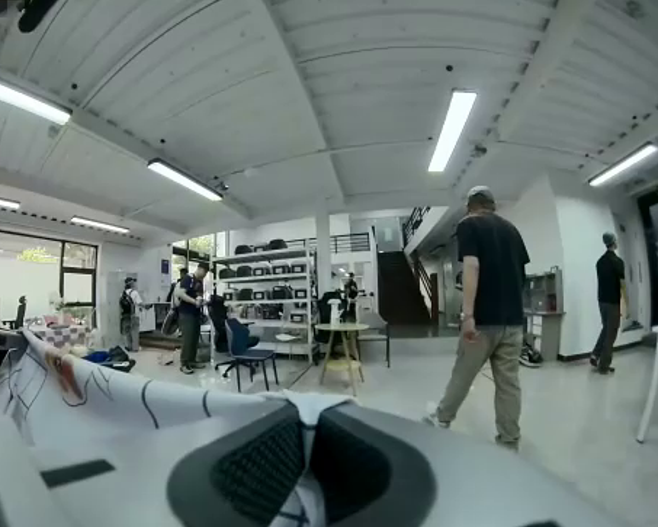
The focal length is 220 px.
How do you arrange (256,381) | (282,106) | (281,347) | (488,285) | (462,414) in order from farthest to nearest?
(281,347) → (256,381) → (282,106) → (462,414) → (488,285)

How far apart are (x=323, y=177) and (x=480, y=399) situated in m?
3.573

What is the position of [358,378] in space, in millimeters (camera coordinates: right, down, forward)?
(396, 1460, 2575)

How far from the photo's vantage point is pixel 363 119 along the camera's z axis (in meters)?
2.294

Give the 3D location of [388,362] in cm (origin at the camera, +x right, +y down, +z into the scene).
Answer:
(90.8, 144.0, 301.0)

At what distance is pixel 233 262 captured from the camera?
4.201 meters

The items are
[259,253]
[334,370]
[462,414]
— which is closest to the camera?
[462,414]

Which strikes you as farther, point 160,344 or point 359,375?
point 160,344

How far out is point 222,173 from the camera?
119.48 inches

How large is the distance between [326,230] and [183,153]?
2.650 m

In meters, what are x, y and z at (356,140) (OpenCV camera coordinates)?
(0.356, -1.540, 2.629)

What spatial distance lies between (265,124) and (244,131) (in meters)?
0.264

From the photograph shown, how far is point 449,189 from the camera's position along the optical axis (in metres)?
3.864

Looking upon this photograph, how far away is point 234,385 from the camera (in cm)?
226.5

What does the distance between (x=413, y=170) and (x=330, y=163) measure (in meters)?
1.397

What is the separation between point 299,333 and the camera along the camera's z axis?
362.9cm

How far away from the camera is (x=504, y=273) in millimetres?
1147

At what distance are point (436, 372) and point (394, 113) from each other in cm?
316.7

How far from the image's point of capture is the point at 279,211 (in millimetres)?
4443

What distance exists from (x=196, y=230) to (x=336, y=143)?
12.935 feet

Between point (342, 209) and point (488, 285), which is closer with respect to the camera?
point (488, 285)

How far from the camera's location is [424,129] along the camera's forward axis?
2409 millimetres

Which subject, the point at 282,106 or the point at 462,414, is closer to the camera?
the point at 462,414
